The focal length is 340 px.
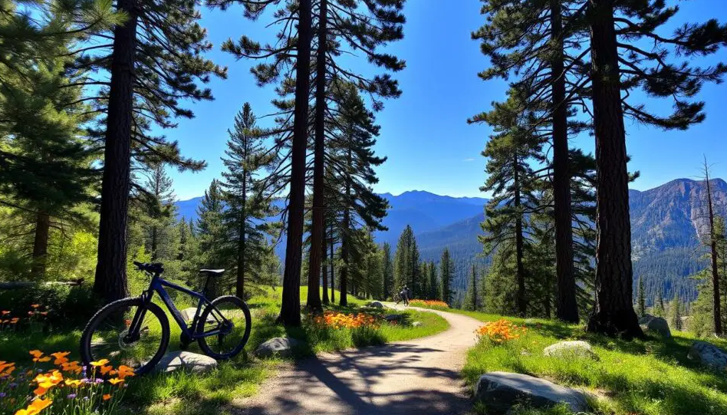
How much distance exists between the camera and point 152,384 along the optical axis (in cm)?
401

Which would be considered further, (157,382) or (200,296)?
(200,296)

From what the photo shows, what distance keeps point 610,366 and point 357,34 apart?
1001 cm

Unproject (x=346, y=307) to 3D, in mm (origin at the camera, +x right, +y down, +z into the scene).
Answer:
(-916, 5476, 18242)

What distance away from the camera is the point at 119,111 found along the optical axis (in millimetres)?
8235

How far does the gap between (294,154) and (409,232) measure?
59.9m

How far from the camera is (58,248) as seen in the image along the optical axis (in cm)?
1374

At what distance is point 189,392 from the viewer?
13.6 ft

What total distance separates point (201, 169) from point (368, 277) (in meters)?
31.2

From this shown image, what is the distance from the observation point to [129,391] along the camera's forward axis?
3.88 metres

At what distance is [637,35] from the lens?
7.81 m

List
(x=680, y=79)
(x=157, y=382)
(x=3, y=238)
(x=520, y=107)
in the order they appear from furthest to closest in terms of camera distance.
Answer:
1. (x=3, y=238)
2. (x=520, y=107)
3. (x=680, y=79)
4. (x=157, y=382)

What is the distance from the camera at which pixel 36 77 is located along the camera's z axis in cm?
729

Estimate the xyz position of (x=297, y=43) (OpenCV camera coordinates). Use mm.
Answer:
(-2100, -5222, 10808)

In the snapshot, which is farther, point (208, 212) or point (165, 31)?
point (208, 212)

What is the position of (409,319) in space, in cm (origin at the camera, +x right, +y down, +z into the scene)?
(200, 480, 1426)

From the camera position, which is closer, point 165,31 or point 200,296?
point 200,296

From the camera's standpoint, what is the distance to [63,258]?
44.0 feet

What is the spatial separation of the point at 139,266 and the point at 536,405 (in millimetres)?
5140

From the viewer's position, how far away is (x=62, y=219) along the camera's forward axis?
510 inches

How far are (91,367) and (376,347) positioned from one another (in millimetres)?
5409

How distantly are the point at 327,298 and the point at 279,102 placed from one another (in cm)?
1475

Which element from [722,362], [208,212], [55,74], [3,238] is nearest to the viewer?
[722,362]
